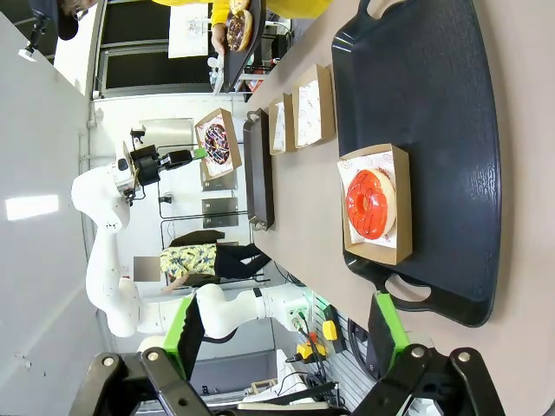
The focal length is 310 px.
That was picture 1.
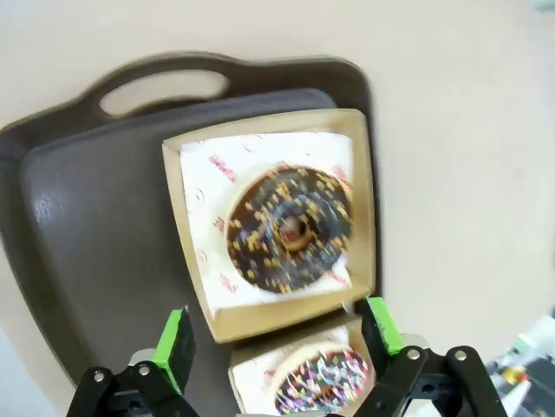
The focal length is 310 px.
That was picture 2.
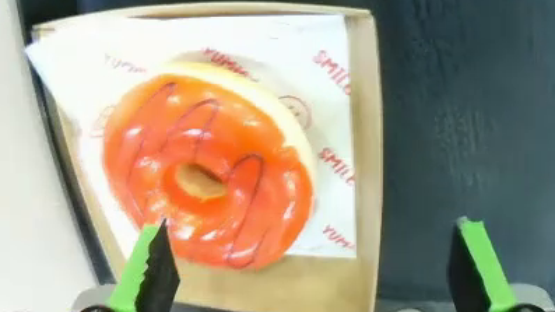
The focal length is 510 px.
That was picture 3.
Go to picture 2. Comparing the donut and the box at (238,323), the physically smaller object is the donut.
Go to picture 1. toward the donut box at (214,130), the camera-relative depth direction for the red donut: farther
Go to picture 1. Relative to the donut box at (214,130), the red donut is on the right in the image.
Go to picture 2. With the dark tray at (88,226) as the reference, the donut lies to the right in the picture.
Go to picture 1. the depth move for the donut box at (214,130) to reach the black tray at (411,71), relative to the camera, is closer
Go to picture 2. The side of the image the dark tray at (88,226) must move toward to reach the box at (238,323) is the right.
